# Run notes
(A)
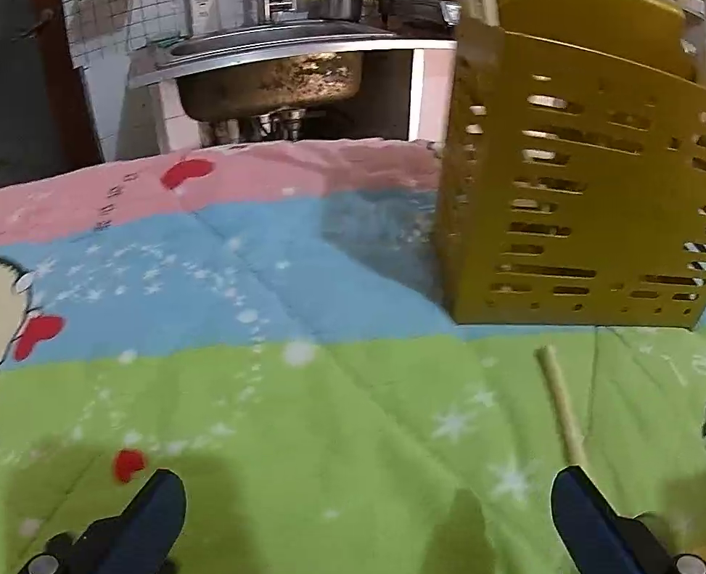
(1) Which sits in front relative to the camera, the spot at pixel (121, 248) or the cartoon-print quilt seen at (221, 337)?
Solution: cartoon-print quilt seen at (221, 337)
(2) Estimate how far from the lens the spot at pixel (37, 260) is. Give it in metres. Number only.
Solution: 0.238
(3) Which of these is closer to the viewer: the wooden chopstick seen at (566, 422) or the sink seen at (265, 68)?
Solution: wooden chopstick
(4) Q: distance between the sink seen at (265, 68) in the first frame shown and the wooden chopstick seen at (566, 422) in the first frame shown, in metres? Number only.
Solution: 0.932
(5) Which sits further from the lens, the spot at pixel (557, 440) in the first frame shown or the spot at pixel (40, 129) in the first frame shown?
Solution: spot at pixel (40, 129) in the first frame shown
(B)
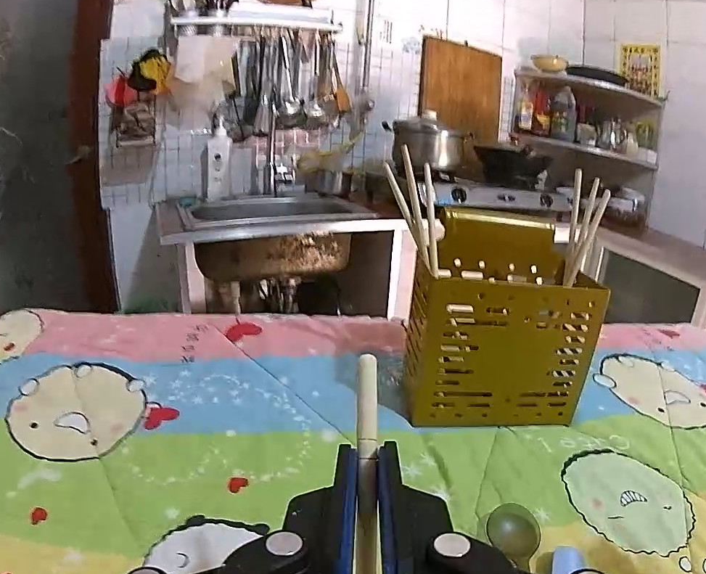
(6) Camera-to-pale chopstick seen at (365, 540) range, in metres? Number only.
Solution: 0.103
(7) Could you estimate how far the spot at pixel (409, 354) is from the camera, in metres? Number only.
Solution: 0.391
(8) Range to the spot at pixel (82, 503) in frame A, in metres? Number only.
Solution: 0.128
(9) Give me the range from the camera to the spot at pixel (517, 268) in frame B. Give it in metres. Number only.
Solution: 0.391
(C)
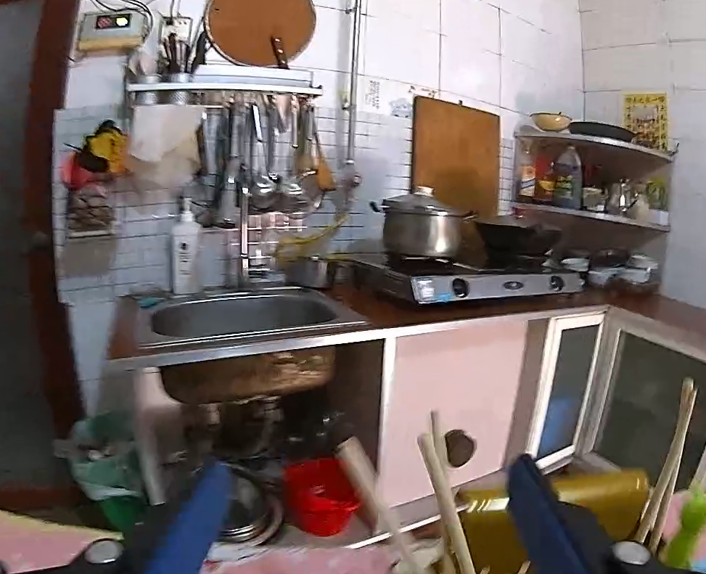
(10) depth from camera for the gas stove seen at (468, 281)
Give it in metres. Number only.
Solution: 1.196
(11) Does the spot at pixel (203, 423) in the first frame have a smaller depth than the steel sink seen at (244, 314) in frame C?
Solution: yes
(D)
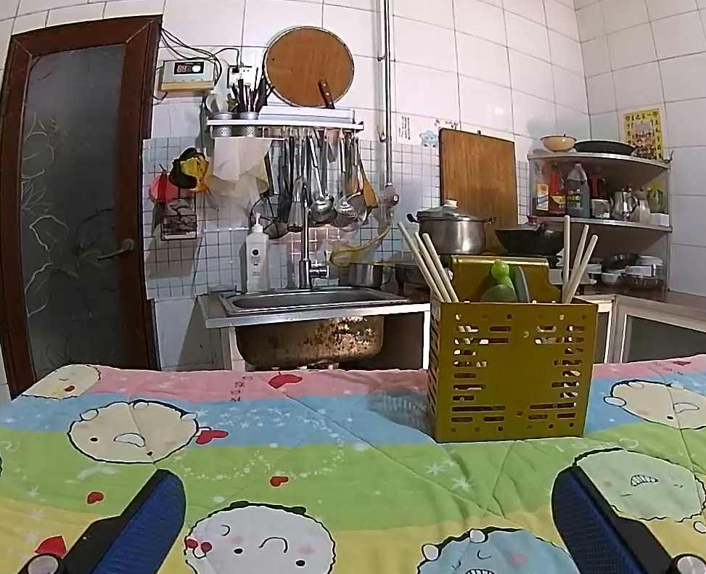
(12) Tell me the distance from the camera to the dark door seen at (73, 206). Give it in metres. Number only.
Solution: 1.425
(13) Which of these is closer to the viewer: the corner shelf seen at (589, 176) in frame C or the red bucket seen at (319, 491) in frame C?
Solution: red bucket
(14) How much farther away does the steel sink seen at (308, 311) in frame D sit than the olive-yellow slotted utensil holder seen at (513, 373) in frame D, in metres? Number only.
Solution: 0.773
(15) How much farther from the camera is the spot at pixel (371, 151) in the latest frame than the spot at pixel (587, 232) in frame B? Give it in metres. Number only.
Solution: 1.420
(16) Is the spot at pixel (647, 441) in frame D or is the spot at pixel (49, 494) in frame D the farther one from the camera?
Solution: spot at pixel (647, 441) in frame D
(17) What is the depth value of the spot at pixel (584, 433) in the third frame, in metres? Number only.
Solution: 1.506
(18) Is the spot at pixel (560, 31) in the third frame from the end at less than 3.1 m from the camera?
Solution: yes
